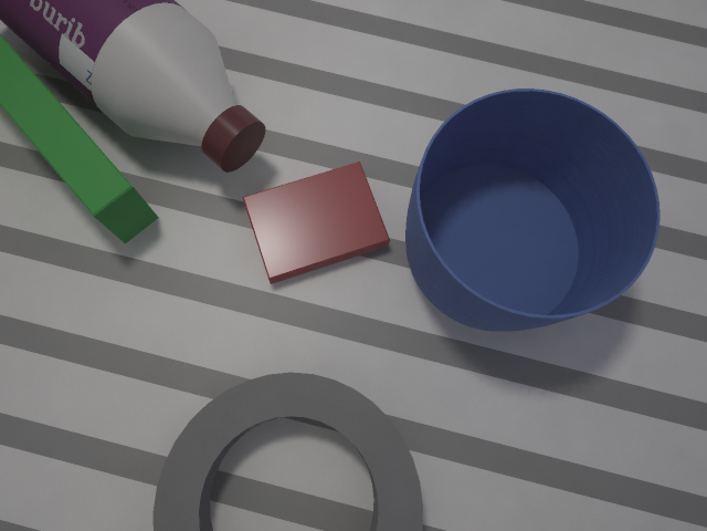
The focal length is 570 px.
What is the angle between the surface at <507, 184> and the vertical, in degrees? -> 90°
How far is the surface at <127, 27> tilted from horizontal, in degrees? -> 3°
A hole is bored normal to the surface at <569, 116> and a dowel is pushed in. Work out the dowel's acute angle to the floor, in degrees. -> 1°
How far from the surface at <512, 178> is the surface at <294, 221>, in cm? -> 12.0 cm
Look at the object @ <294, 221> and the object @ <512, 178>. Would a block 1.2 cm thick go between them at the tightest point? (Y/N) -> N
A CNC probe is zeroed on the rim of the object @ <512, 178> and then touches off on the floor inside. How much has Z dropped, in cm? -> 6.5 cm
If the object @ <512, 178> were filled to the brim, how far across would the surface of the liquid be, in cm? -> 9.9 cm
